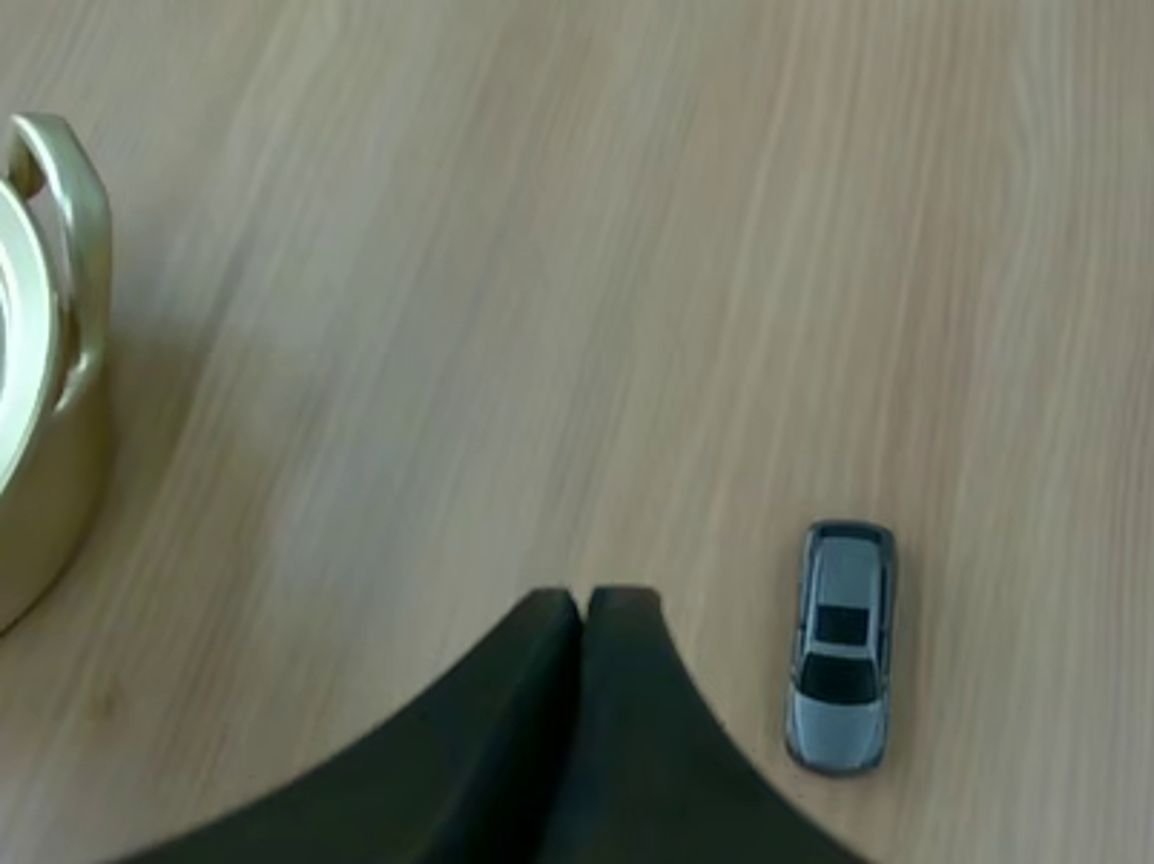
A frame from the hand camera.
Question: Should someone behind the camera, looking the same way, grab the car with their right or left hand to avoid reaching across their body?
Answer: Right.

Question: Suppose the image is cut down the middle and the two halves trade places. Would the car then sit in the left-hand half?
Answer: Yes.

